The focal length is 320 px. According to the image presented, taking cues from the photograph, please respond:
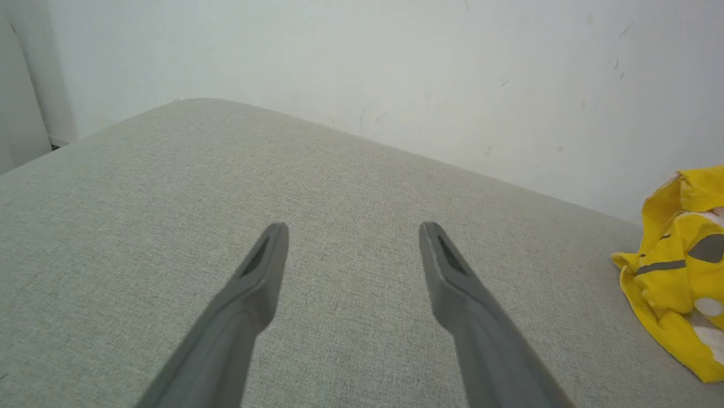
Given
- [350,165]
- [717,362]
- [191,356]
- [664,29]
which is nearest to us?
[191,356]

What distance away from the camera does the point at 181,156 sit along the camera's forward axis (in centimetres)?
34.4

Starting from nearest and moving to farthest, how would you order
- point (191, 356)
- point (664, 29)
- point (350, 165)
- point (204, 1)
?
point (191, 356) < point (350, 165) < point (664, 29) < point (204, 1)

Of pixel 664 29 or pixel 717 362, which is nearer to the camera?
pixel 717 362

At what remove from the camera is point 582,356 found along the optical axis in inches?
9.57

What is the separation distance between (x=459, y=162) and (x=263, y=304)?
63.4 cm

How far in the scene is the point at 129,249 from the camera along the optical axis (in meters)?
0.238

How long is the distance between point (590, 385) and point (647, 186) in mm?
582

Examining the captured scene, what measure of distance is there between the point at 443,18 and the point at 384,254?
456 mm

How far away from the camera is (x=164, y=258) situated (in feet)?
0.781

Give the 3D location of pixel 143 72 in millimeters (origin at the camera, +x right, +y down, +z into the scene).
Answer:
(-479, -288, 693)

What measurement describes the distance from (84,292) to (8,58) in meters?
0.843

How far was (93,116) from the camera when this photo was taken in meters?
0.786

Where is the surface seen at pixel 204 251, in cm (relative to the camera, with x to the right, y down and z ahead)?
(-11.9, 3.6, 24.8)

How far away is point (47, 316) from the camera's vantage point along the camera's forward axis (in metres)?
0.196

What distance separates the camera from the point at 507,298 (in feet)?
0.886

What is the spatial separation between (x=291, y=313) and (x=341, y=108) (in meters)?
0.505

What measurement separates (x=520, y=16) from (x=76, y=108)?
1.010 m

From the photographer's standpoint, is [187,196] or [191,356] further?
[187,196]

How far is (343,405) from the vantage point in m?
0.194

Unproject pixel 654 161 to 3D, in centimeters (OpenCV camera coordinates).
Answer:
(55.3, -7.9, 59.4)

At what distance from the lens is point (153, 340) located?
19.7 cm

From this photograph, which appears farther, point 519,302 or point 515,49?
point 515,49
